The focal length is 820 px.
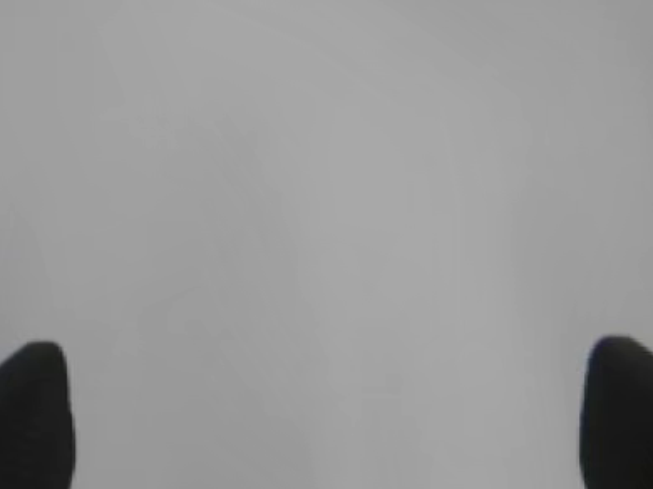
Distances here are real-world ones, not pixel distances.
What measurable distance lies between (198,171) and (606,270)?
247mm

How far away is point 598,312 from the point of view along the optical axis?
0.434m

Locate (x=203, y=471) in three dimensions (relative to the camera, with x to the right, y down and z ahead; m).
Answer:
(-0.058, 0.105, 0.398)

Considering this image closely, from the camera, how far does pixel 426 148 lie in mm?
513

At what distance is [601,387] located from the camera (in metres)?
0.115

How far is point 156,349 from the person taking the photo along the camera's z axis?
0.439 meters

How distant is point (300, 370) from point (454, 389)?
77 mm

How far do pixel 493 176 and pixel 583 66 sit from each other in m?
0.119

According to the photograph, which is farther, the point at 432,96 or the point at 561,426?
the point at 432,96

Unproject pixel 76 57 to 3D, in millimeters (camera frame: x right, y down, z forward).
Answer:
(-185, -138, 595)

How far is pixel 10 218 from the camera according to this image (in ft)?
1.648

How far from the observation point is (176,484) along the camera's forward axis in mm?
395

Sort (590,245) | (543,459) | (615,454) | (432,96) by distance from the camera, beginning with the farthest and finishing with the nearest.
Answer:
1. (432,96)
2. (590,245)
3. (543,459)
4. (615,454)

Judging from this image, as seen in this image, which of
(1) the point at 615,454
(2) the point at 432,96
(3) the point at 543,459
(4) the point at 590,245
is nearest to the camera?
(1) the point at 615,454

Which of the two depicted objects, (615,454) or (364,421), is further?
(364,421)

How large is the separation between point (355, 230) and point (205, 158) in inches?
4.51

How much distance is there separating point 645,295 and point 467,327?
94 mm

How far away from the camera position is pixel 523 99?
0.533 metres

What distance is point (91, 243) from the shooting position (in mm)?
486

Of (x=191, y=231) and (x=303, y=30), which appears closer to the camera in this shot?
(x=191, y=231)

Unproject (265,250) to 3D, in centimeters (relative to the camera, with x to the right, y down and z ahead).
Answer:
(-3.5, 0.3, 47.4)

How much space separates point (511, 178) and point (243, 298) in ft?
0.573

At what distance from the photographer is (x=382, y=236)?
47.3cm
